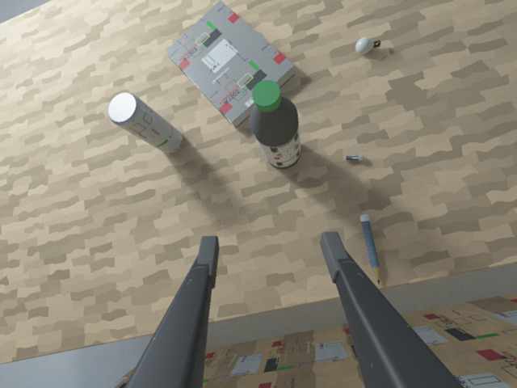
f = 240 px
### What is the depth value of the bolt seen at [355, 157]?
398 mm.

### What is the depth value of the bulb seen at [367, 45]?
414 mm.

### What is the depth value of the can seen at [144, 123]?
370 mm.

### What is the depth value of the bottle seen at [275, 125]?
284 mm.

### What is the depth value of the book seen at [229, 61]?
459 mm.

